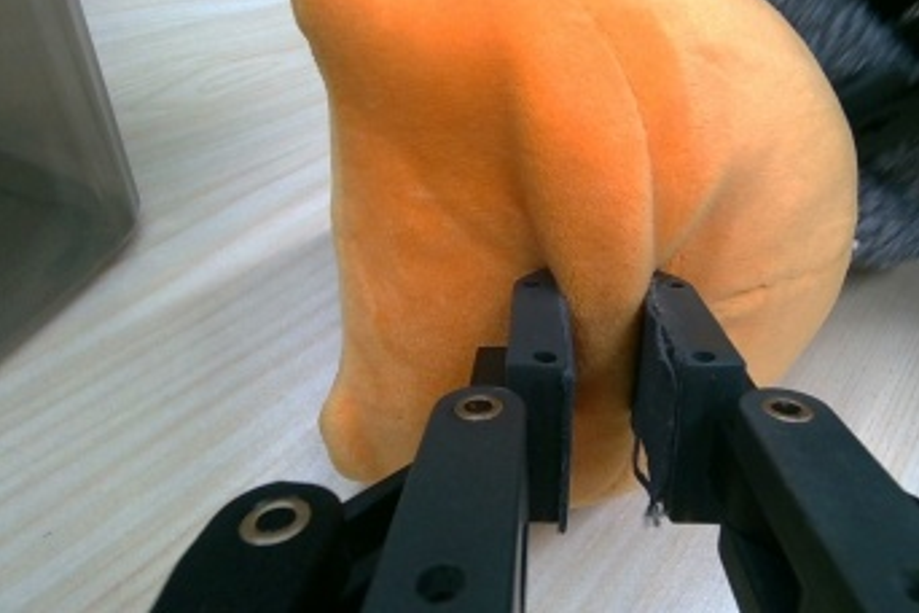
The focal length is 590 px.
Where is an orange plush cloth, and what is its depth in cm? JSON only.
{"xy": [589, 130], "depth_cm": 8.5}
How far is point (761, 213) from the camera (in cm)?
11.0
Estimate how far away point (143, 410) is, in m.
0.150
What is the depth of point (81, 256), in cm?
16.7
